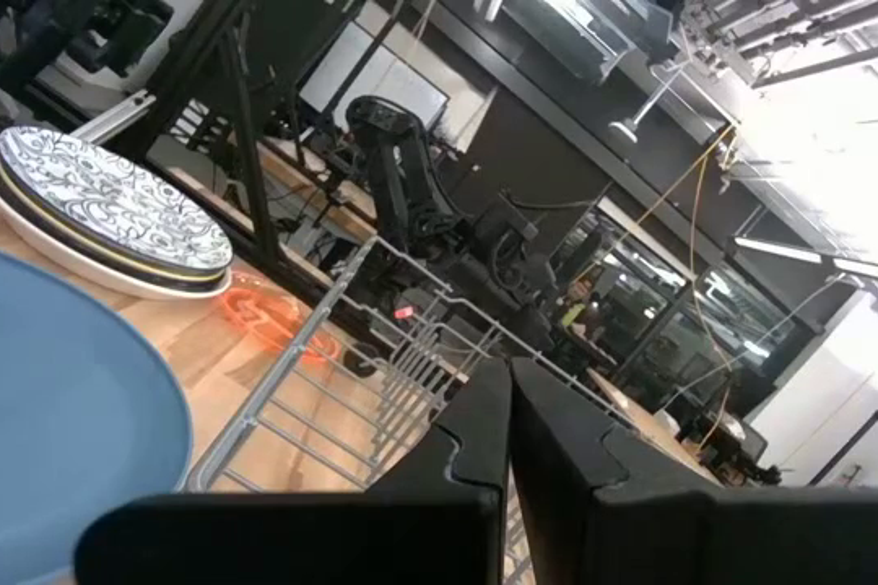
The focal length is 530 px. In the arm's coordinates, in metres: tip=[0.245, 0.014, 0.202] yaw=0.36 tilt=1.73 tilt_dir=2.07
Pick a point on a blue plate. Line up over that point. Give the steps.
Blue plate: at (49, 439)
Where the gripper would land: below the picture
Error right in the picture ≈ -0.129 m
Error up in the picture ≈ 0.163 m
Picture right, in the arm's axes = (cos(yaw), sin(yaw)) = (cos(0.36), sin(0.36)) = (0.936, 0.352)
Picture up, in the arm's axes = (-sin(yaw), cos(yaw)) = (-0.352, 0.936)
Move = error right × picture right + error up × picture up = -0.129 × (0.936, 0.352) + 0.163 × (-0.352, 0.936) = (-0.178, 0.107) m
Goal = tip + move = (0.245, 0.014) + (-0.178, 0.107) = (0.067, 0.121) m
Length of the move = √((-0.178)² + 0.107²) = 0.208 m
Lined up already (within 0.02 m)? 0.208 ≥ 0.02, so no
